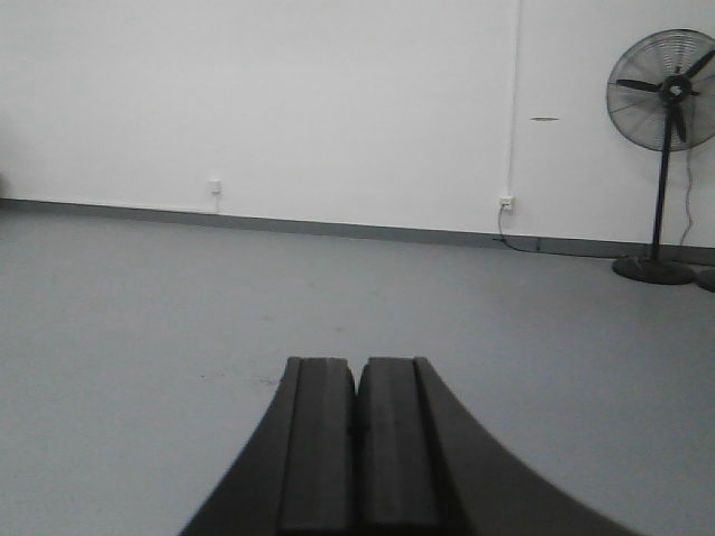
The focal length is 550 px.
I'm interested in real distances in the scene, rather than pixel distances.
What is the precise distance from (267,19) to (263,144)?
30.72 inches

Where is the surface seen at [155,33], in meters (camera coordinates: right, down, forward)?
(-1.361, -1.588, 3.728)

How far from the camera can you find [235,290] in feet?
9.27

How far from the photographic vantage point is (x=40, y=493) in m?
1.44

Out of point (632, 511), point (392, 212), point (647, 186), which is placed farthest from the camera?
point (392, 212)

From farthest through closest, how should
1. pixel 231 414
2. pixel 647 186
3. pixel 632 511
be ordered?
pixel 647 186
pixel 231 414
pixel 632 511

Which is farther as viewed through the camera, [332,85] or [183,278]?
[332,85]

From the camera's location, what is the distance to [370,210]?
367.1 centimetres

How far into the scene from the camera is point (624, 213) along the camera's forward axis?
318.2 centimetres

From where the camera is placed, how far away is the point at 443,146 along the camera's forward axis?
3399mm

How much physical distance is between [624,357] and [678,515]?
2.744 ft

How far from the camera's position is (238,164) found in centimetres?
385.2

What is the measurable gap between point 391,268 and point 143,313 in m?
1.31

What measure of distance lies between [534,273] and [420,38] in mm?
1518

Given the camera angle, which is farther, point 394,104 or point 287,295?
point 394,104

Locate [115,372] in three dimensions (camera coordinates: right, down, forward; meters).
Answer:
(-0.876, 0.379, 2.037)

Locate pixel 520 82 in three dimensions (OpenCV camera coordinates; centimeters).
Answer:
(92.8, -106.2, 316.0)

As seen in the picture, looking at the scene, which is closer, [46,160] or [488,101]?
[488,101]

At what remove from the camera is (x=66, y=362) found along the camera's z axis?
2.11 metres

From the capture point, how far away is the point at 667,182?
304.8 centimetres

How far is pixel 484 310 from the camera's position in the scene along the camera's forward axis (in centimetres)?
256.0

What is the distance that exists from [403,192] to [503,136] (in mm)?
700

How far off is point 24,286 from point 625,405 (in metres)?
2.84
